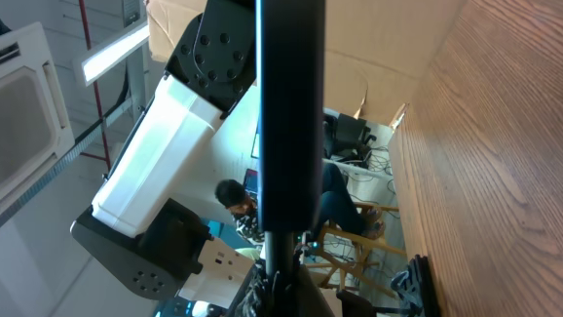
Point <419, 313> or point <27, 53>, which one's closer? Point <419, 313>.
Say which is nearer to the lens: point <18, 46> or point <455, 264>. Point <455, 264>.
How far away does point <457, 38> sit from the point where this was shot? Around 62.1cm.
